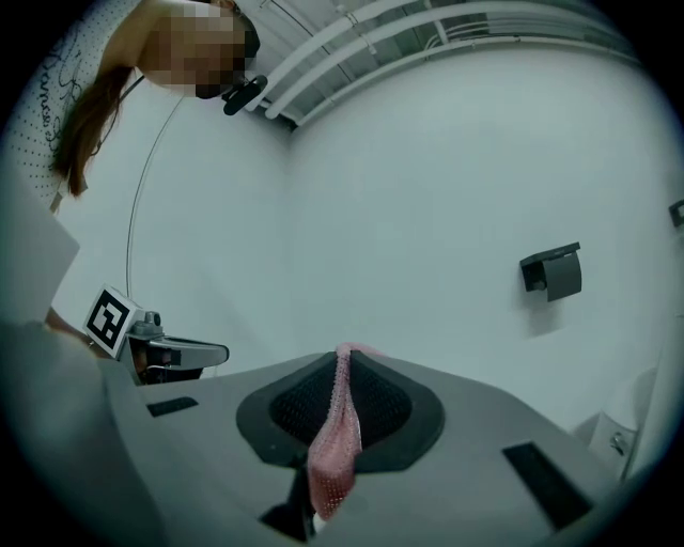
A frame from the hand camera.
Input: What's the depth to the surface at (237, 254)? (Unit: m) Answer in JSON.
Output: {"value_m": 0.72}
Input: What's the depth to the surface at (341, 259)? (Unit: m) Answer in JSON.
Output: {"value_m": 0.74}
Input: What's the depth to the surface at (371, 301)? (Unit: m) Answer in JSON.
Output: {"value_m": 0.63}
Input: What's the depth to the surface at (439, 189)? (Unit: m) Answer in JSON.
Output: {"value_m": 0.52}
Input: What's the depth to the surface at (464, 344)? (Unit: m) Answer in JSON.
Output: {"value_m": 0.43}
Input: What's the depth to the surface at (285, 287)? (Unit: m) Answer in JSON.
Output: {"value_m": 0.92}
